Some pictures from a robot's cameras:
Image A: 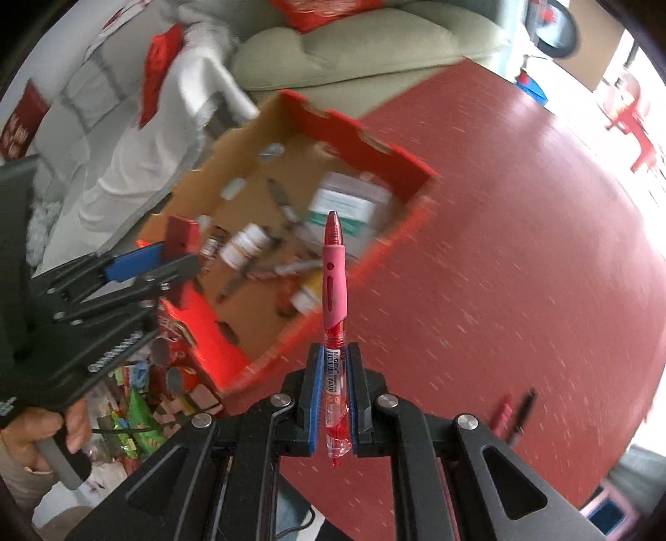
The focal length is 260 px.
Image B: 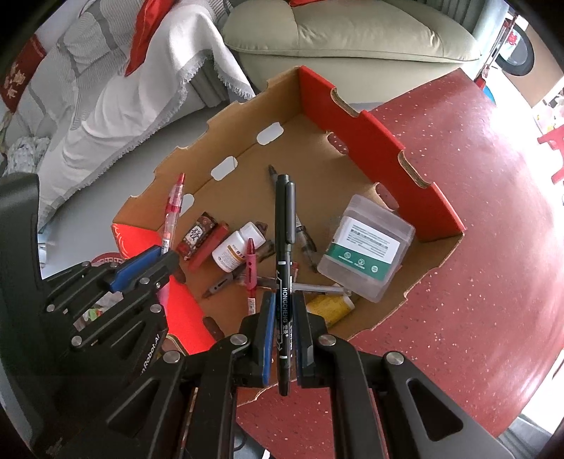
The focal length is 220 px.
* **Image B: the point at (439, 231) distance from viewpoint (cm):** 17.3
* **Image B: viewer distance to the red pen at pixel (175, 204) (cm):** 15.2
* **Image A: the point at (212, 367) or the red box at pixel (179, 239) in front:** red box at pixel (179, 239)
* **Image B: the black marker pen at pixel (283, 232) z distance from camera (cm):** 11.9
